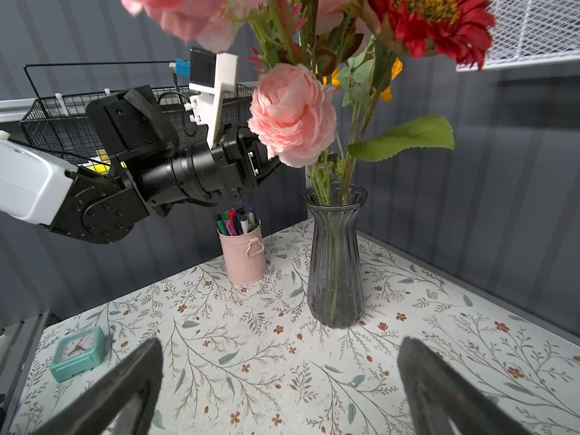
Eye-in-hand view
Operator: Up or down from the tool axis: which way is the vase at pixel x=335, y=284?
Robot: down
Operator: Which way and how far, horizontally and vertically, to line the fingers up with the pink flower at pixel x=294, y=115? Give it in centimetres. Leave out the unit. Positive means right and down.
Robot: (+0.5, -6.7)
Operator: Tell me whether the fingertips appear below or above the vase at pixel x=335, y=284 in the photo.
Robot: below
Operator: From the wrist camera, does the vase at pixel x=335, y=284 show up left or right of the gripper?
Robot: right
